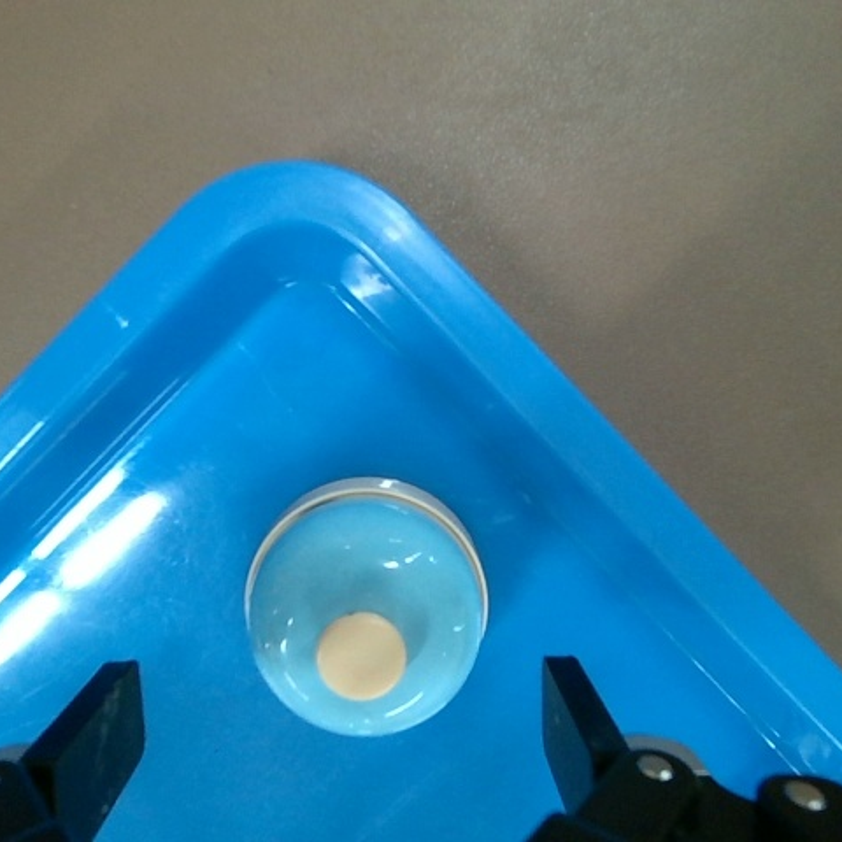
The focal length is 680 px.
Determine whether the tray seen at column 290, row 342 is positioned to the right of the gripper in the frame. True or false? False.
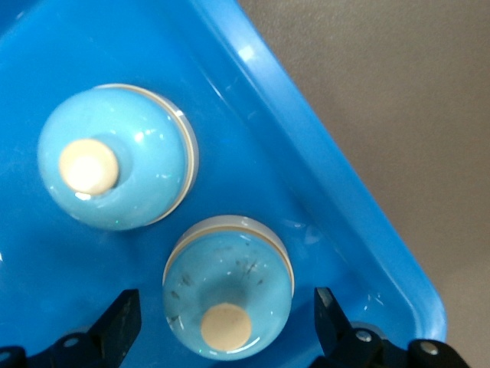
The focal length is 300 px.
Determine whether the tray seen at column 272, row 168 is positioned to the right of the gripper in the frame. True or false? True.
